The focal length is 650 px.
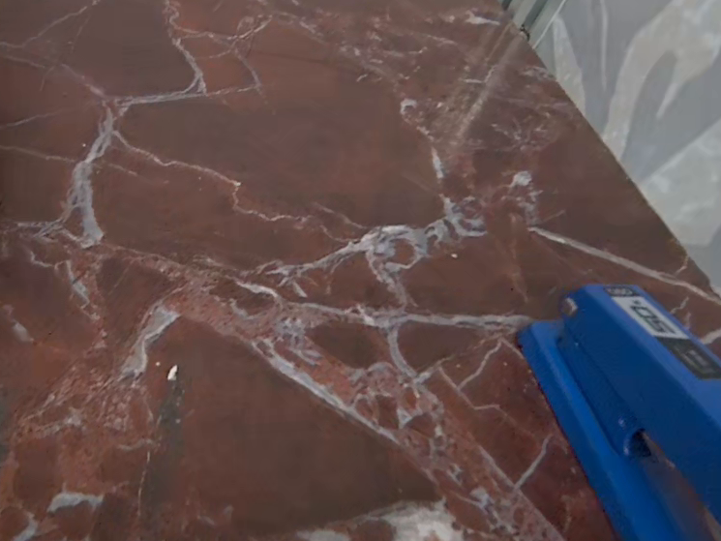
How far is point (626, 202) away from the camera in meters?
0.37

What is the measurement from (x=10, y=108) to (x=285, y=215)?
0.12 meters

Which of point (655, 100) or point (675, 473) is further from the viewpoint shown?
point (655, 100)

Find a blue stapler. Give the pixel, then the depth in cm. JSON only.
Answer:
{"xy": [713, 469], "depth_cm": 21.9}

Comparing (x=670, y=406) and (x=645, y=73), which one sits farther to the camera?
(x=645, y=73)

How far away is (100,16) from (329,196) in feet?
0.49

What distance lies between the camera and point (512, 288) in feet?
0.97

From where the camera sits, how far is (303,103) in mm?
322

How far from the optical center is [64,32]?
28.8 cm

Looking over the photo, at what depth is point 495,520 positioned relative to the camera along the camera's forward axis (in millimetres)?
226

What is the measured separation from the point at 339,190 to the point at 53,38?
15.2 centimetres

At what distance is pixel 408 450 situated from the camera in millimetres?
228

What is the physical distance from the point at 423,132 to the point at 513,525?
0.590ft

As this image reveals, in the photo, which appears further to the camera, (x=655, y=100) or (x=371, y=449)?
(x=655, y=100)

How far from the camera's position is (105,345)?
201 millimetres

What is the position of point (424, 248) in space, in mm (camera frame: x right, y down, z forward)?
(23, -9, 291)

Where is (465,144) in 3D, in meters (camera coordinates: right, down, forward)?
(0.047, -0.059, 0.349)

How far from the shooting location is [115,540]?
17.0 cm
